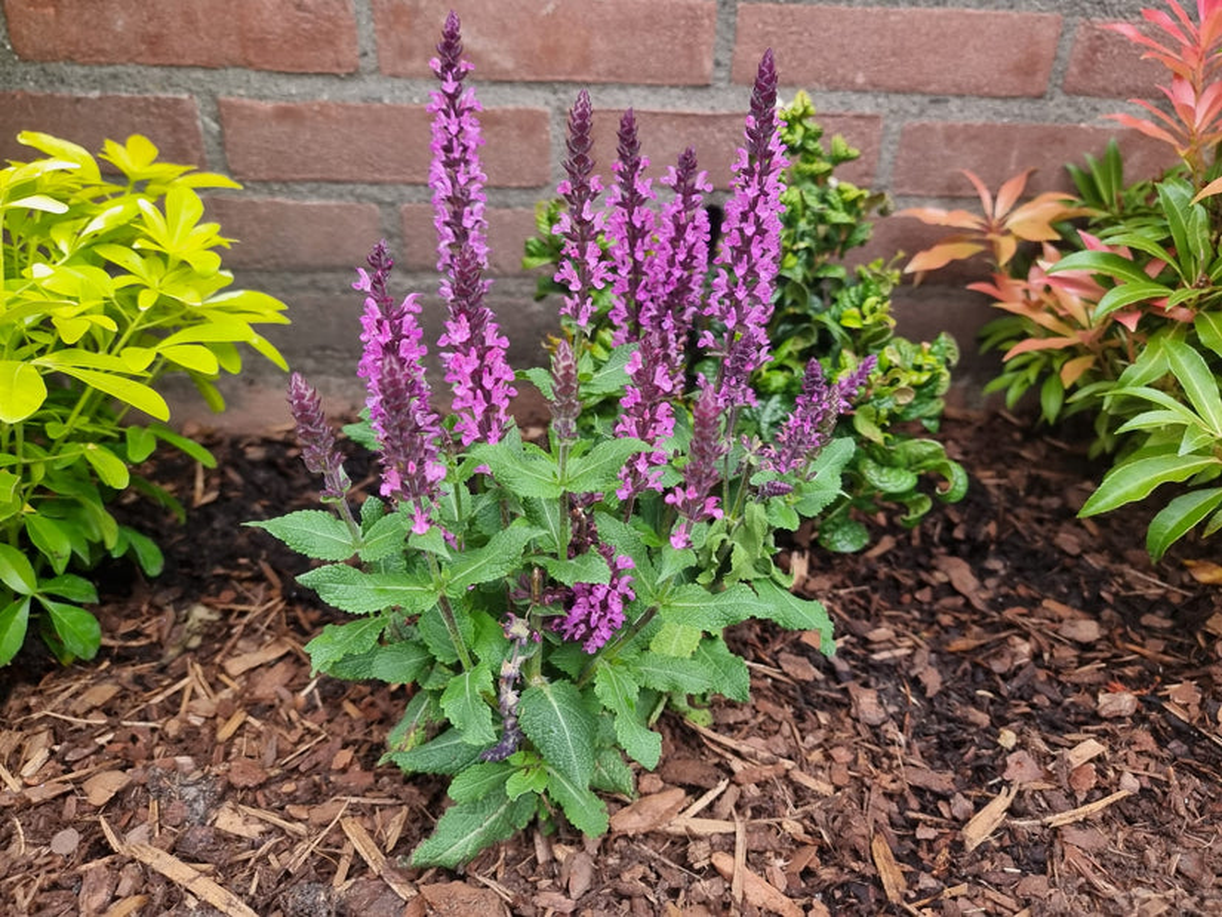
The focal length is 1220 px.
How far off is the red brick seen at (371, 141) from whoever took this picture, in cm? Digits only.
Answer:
85.6
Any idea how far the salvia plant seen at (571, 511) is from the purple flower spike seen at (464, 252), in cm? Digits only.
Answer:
14.2
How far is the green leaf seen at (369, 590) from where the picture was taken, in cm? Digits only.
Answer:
54.4
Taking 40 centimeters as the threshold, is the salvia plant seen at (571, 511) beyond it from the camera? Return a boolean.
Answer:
true
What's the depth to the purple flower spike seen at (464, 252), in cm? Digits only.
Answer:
53.1
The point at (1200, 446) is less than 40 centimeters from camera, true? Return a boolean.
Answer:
false
